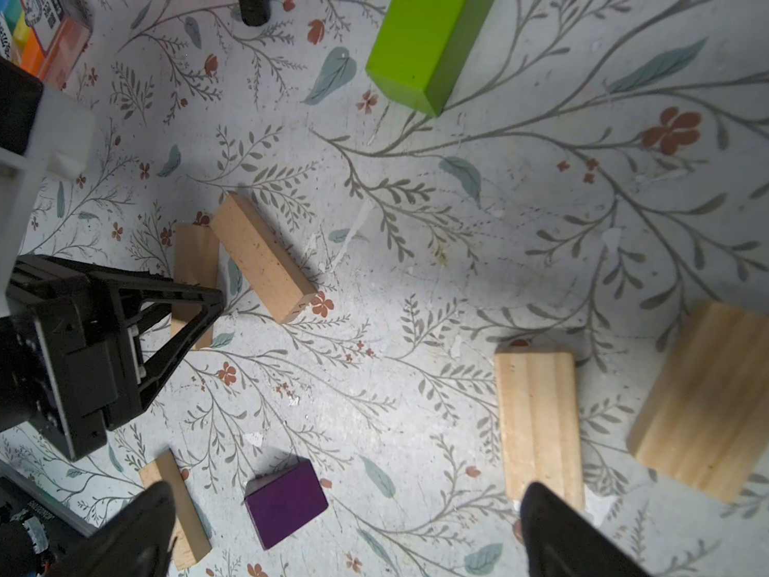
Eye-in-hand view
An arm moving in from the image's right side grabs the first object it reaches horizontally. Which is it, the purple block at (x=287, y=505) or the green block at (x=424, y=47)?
the green block
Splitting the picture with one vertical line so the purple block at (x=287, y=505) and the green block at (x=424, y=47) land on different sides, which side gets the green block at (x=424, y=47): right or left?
right
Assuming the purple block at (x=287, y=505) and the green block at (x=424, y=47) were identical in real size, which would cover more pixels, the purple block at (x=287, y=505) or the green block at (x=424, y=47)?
the green block
